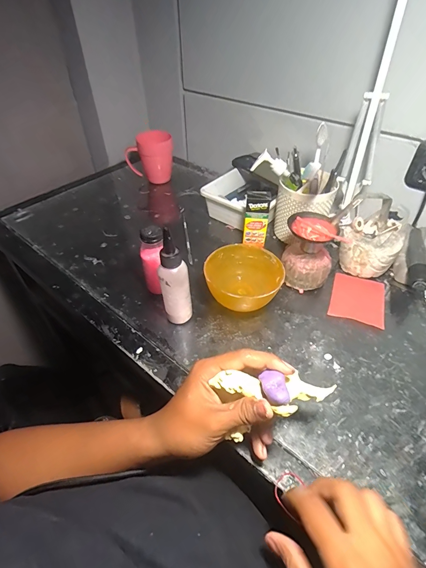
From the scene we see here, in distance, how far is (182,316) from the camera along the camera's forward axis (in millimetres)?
431

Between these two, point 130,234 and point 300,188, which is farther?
point 130,234

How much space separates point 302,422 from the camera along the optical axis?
345mm

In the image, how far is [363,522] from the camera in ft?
0.77

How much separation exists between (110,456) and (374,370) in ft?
1.06

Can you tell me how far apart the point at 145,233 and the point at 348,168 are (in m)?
0.35

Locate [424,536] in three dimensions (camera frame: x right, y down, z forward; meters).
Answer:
(0.189, 0.226, 0.275)

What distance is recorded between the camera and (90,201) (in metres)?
0.66

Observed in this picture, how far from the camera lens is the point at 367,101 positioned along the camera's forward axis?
436 mm

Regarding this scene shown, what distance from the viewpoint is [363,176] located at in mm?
512

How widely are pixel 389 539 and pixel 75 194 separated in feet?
2.42

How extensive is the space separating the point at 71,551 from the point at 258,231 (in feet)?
1.50

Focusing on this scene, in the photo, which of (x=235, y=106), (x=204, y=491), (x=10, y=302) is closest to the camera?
(x=204, y=491)

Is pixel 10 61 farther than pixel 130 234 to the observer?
No

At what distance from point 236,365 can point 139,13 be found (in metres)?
0.82

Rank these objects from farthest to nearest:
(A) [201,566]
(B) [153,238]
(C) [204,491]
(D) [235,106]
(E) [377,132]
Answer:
1. (D) [235,106]
2. (E) [377,132]
3. (B) [153,238]
4. (C) [204,491]
5. (A) [201,566]

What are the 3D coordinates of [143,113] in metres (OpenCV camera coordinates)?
(-0.181, -0.441, 0.798)

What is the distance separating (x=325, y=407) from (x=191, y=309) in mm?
207

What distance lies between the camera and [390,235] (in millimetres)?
450

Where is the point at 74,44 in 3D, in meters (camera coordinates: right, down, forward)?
(-0.270, -0.467, 0.600)

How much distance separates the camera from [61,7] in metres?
0.57

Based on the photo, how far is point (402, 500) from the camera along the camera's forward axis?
29.4 cm

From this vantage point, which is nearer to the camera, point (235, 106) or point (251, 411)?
point (251, 411)
